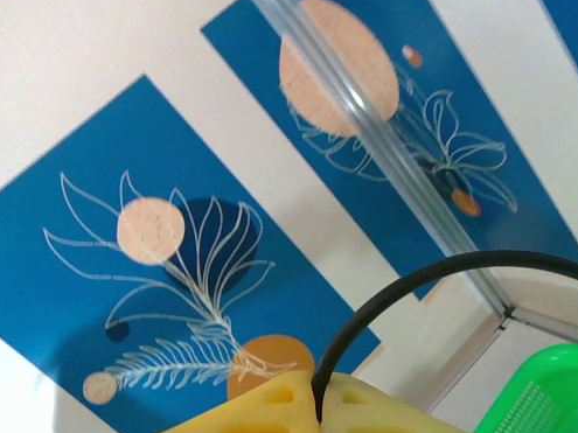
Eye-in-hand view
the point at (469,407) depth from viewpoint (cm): 75.3
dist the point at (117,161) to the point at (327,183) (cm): 33.7
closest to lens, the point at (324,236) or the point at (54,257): point at (54,257)
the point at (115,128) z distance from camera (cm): 69.8
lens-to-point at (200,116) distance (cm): 72.9
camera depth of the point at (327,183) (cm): 79.3
